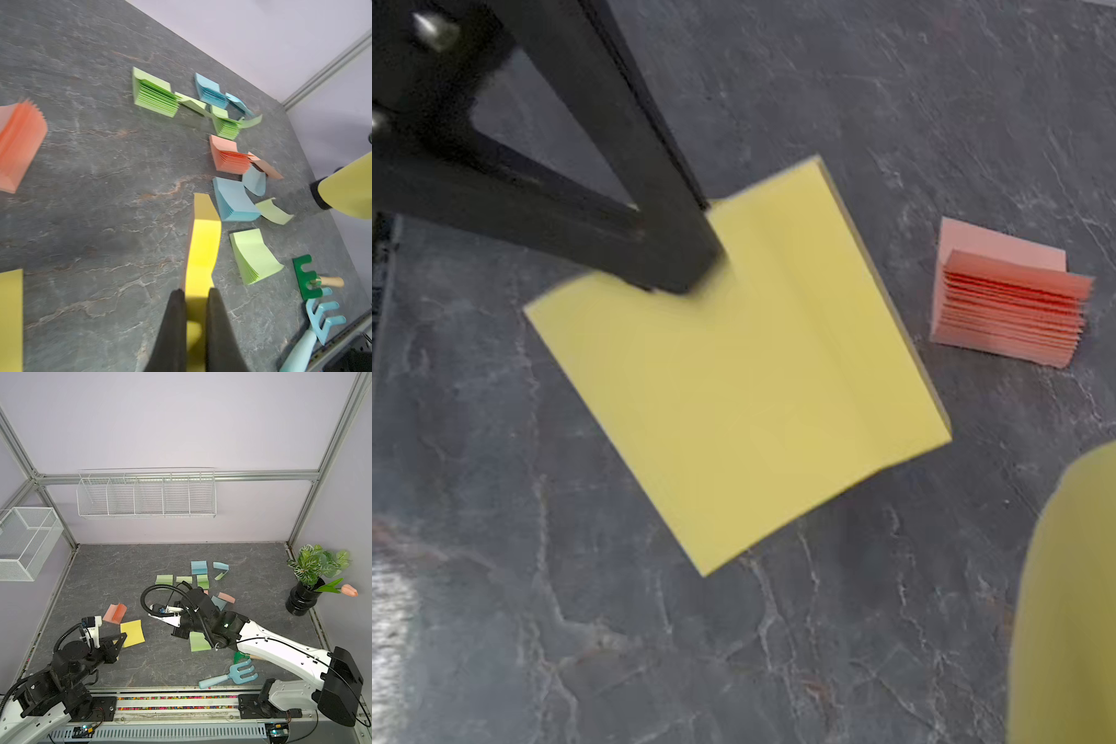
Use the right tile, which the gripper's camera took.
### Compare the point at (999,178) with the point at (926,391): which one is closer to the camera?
the point at (926,391)

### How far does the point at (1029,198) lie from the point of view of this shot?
43.7 centimetres

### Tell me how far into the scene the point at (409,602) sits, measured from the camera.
31.8 centimetres

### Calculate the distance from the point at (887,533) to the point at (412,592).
17.6 centimetres

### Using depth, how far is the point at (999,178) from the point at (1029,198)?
2.2 centimetres

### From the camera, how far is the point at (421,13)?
15.3 centimetres

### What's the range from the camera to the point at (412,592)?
32.0 centimetres

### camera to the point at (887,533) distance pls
33.0 centimetres

